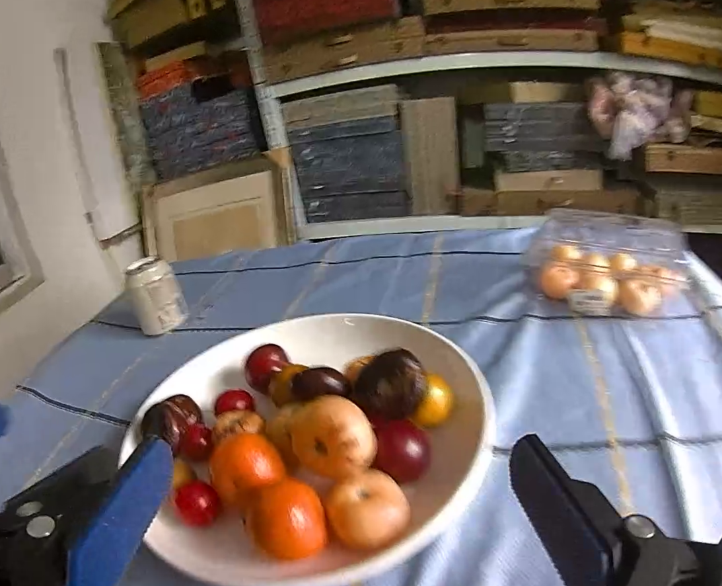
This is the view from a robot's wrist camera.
Q1. Can you see whether the white bowl seen at (472, 421) or the white can seen at (155, 296) is farther from the camera?
A1. white can

Q2. What is the true 3D distance from the white bowl seen at (472, 421) to the white can seen at (155, 296) in meters? Just the number.
A2. 0.389

Q3. Work out whether the surface at (227, 128) or the surface at (534, 101) is the more distant one.
A3. surface at (227, 128)

Q4. In this picture, how far from the camera is the blue checked tablecloth seen at (650, 394) in meters? Just the number.
A4. 0.256

Q5. Estimate depth: the surface at (333, 189). Use meters. Just the number.
A5. 1.405

Q6. Quick one: depth of the surface at (413, 55) in meters? Just the number.
A6. 1.102

Q7. hey which is further back, the surface at (351, 65) or the surface at (67, 532)
A7. surface at (351, 65)

Q8. Could you estimate how far the surface at (78, 293) is from the camera in meters? Just the number.
A8. 1.265

